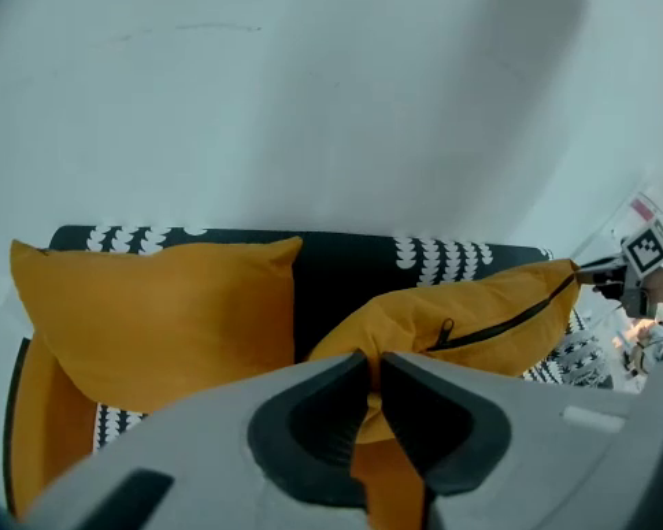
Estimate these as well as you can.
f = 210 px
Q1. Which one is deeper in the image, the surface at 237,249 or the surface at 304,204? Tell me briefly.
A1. The surface at 304,204, I'd say.

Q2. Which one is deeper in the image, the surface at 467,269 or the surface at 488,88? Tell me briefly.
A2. The surface at 467,269, I'd say.

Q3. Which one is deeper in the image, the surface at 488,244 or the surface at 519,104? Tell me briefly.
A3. The surface at 488,244, I'd say.

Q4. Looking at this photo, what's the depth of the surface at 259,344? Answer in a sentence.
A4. It's roughly 0.267 m from the lens.

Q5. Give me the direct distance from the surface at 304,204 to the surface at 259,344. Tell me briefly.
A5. Straight line: 0.225 m.

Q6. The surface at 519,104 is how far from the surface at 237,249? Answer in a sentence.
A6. I get 0.494 m.

